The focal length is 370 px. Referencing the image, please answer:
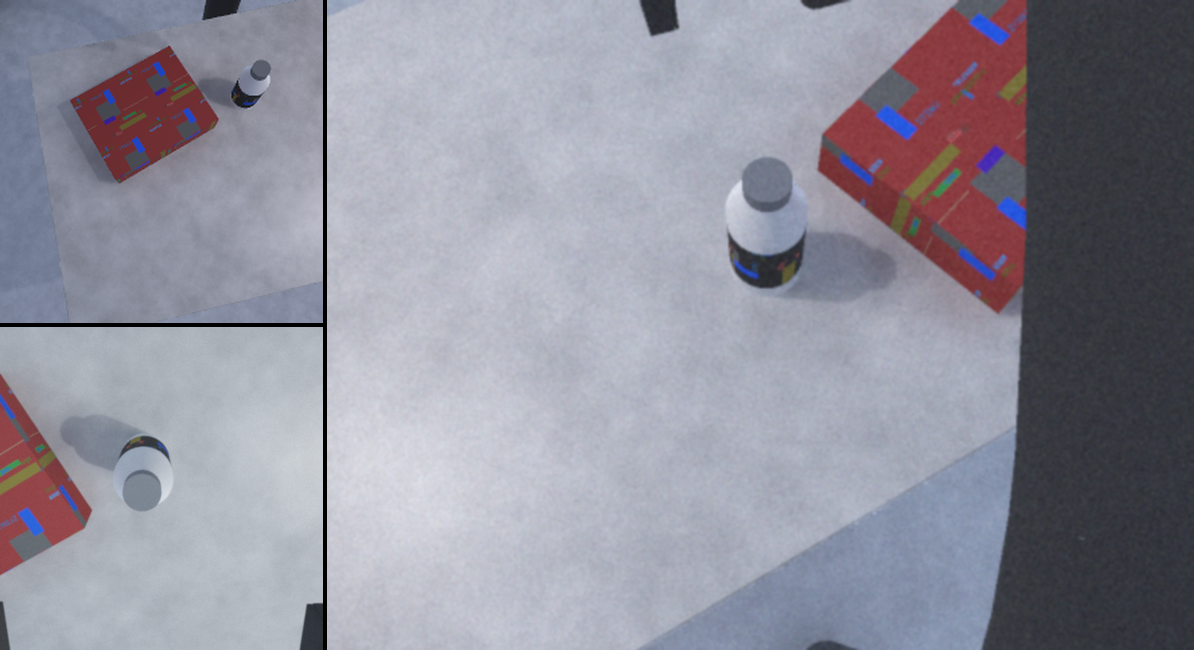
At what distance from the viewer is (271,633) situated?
0.473m

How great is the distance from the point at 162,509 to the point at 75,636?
0.667ft

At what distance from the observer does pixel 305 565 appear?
0.445 metres

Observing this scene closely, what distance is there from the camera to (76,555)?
435 mm

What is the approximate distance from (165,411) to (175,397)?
0.017 metres

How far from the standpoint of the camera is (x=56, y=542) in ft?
1.219

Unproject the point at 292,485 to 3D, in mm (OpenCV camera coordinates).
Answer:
(143, -3, 415)

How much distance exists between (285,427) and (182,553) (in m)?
0.178

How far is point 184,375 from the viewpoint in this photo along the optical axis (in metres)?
0.377

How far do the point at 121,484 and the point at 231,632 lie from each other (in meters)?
0.276

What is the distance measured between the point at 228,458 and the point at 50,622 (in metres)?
0.296

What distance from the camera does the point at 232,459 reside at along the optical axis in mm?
405

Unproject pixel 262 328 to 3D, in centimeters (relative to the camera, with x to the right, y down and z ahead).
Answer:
(9.7, -15.5, 36.6)

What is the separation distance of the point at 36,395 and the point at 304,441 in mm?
284

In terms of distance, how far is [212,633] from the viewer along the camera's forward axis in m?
0.471

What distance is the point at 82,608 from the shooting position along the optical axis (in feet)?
1.497

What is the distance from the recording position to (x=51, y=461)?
0.378 meters

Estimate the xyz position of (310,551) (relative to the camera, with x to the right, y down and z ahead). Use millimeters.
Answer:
(172, 73, 440)
